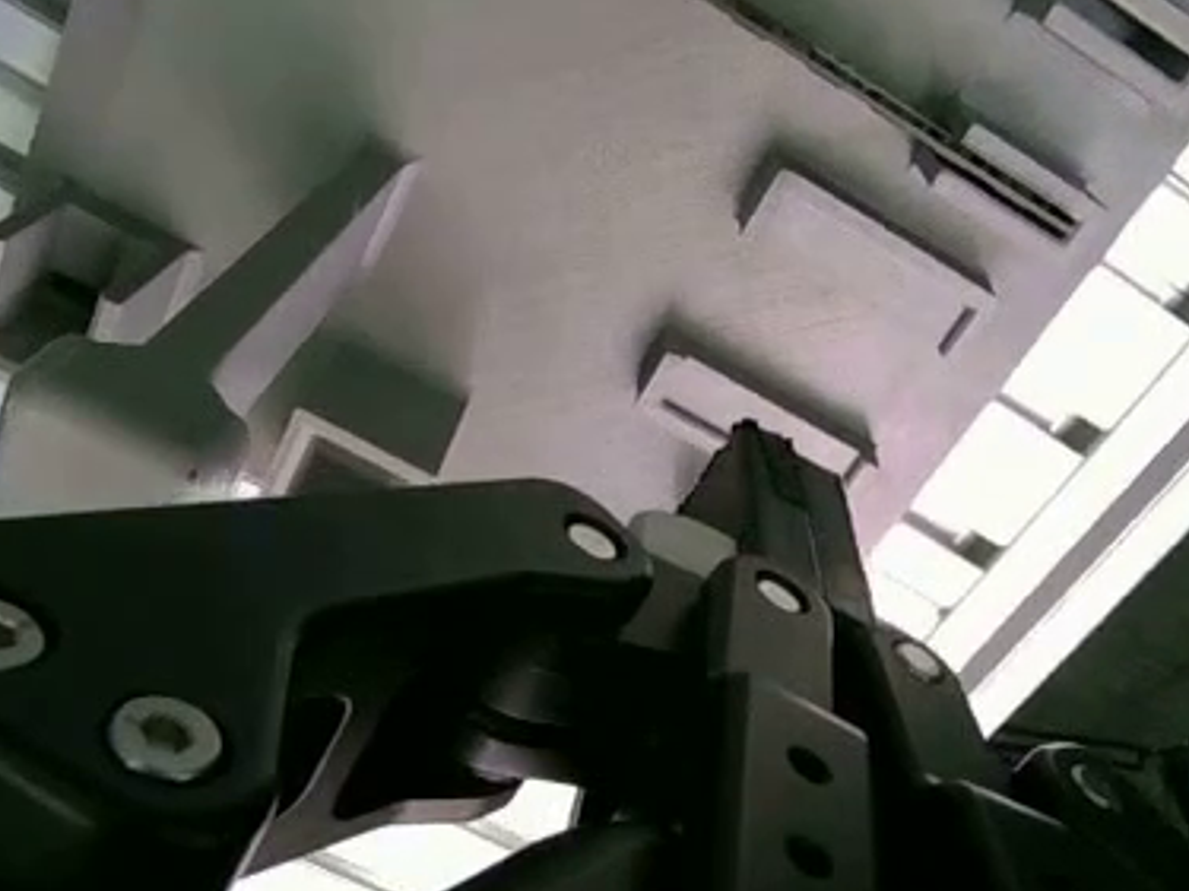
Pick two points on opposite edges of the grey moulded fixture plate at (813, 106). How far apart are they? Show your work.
True span ≈ 23.7 cm
Opposite edges: (77, 187), (1155, 187)
Span in pixels = 1155 - 77 = 1078 px
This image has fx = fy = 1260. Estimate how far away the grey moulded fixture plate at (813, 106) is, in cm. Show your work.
Depth = focal length × true span / span in pixels = 1260 × 23.7 / 1078 = 27.7 cm
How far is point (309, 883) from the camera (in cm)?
39.8
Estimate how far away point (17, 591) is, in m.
0.079
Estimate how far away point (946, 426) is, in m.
0.302
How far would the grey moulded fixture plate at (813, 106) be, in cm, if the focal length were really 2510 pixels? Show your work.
Depth = focal length × true span / span in pixels = 2510 × 23.7 / 1078 = 55.2 cm
